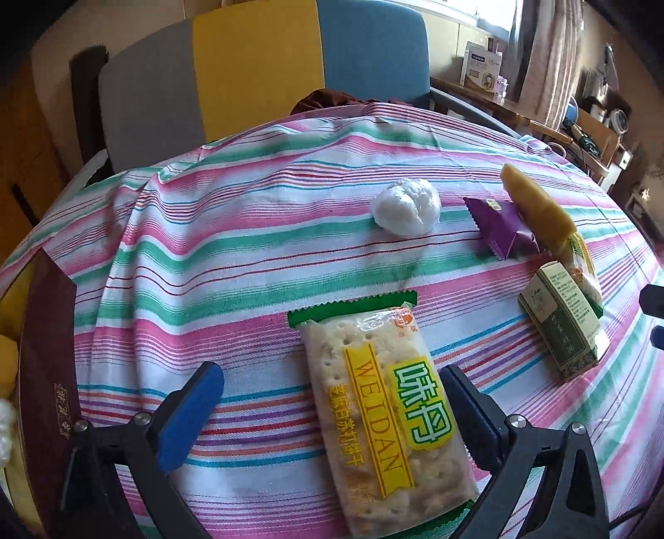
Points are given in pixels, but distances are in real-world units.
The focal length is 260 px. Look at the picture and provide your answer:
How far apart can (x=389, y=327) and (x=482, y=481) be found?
90 mm

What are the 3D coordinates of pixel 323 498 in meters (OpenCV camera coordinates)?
(-0.003, 0.084, 0.077)

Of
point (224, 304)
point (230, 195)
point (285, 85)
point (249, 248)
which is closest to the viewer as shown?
point (224, 304)

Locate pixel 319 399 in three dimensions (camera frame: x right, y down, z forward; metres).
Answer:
(-0.004, 0.042, 0.091)

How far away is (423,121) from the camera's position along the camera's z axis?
27.9 centimetres

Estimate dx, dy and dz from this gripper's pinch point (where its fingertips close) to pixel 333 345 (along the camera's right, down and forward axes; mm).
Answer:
(2, -13, -31)

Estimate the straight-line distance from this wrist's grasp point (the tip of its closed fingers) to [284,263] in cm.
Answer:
6.0

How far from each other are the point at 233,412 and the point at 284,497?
4.4 cm

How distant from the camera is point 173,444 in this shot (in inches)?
2.36

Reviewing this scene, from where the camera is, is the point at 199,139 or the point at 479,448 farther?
the point at 199,139

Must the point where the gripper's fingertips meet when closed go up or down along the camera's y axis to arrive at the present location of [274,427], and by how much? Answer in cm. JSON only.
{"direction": "down", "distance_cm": 2.3}

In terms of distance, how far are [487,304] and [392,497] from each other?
12.2cm

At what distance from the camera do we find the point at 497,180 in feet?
0.761

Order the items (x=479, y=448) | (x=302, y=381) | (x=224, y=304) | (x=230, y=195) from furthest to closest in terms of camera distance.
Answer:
1. (x=230, y=195)
2. (x=224, y=304)
3. (x=302, y=381)
4. (x=479, y=448)

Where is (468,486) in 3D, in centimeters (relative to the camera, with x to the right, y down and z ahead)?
(5.0, 7.0, 6.0)

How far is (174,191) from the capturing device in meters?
0.206

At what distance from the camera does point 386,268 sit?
149mm

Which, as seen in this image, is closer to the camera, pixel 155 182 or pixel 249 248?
pixel 249 248

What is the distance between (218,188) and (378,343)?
0.644 feet

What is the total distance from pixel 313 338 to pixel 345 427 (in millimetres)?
38

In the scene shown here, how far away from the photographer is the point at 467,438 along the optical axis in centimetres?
7.0

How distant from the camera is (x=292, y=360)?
0.374ft

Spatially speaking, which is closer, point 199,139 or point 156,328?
point 156,328

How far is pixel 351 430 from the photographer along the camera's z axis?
0.080 meters

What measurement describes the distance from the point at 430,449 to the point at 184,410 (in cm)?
8.7

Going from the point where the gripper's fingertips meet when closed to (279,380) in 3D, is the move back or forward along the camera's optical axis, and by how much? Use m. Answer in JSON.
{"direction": "back", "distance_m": 0.023}

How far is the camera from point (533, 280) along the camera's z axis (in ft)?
0.401
